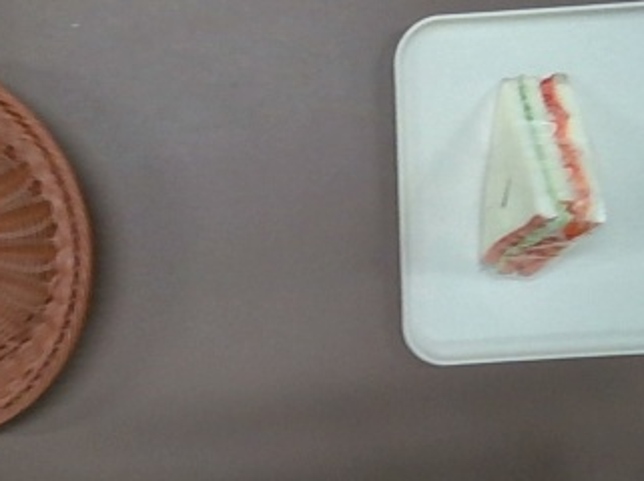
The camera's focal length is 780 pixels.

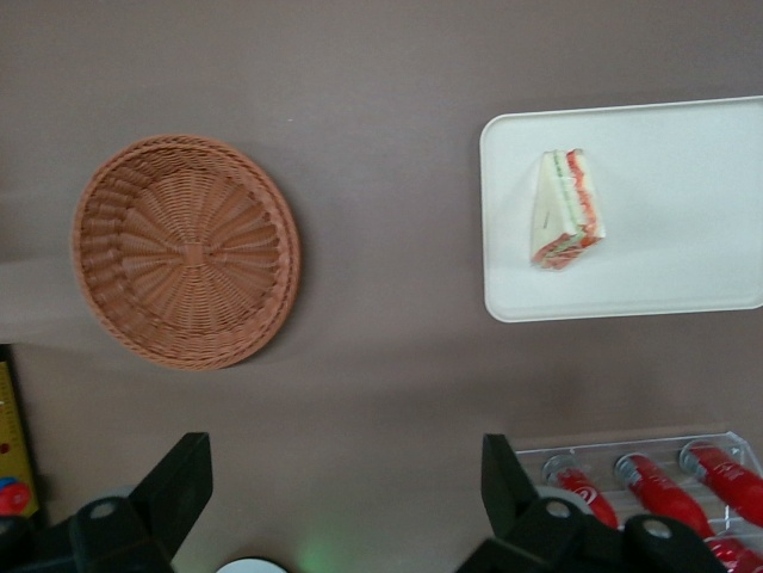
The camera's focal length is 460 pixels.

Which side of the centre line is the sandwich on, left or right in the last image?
right
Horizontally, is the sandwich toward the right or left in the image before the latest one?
right
